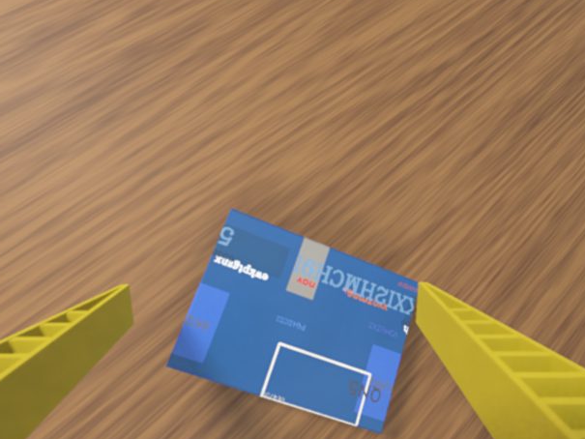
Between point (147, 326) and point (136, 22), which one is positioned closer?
point (147, 326)

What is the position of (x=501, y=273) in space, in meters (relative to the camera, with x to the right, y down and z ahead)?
(0.126, 0.032, 0.199)

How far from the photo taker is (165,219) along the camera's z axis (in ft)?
0.535

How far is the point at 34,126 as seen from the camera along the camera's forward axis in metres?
0.157

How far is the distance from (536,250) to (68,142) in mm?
271

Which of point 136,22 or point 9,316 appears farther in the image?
point 136,22

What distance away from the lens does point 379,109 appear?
7.83 inches

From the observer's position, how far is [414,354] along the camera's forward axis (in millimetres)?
179

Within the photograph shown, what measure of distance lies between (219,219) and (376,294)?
0.282 ft

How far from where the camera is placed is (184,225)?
0.539 feet

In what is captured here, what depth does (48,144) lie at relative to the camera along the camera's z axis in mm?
157

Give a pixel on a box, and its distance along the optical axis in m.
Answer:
(297, 323), 0.147 m

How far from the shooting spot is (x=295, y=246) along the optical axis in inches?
5.99

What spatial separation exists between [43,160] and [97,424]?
0.121m

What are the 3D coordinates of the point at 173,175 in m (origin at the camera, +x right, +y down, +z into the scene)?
(-0.060, -0.022, 0.167)

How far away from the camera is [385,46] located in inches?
8.16

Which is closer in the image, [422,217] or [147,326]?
[147,326]

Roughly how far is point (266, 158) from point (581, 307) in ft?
0.712
